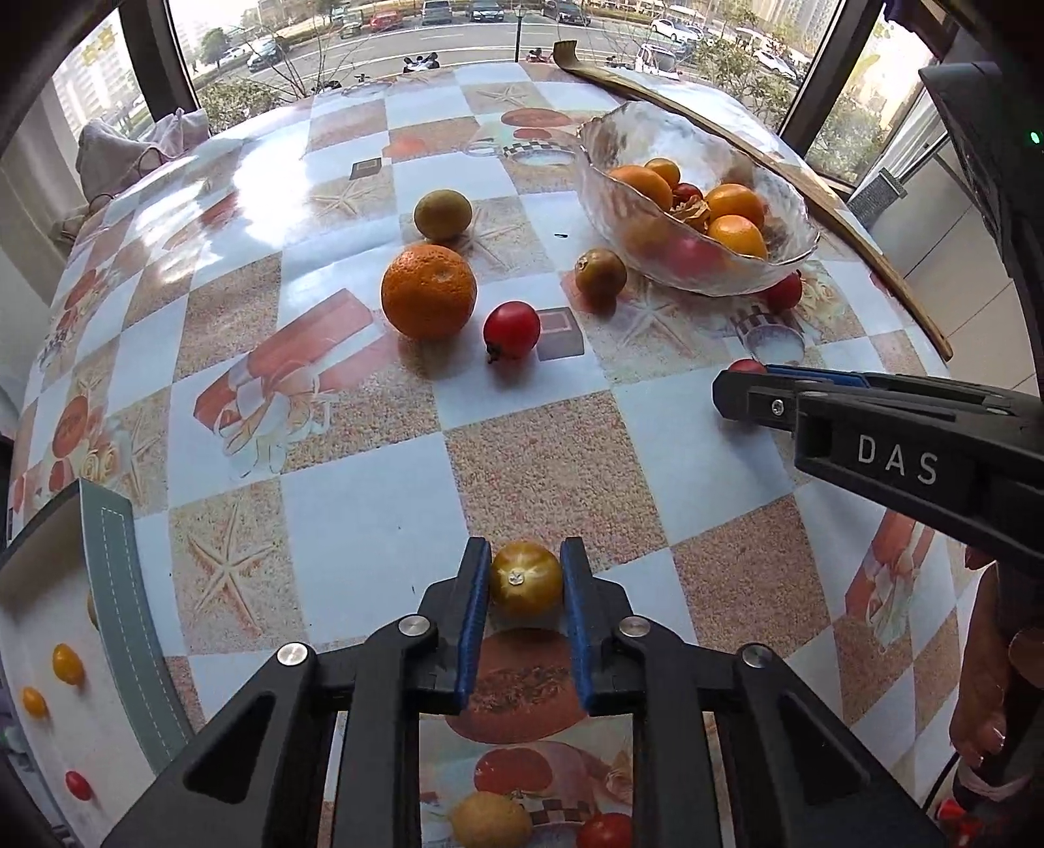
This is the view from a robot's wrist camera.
From the image, the width of the red stemmed tomato at column 513, row 325 is estimated at 21 mm.
The camera is separated from the red stemmed tomato at column 513, row 325 by 139 mm.
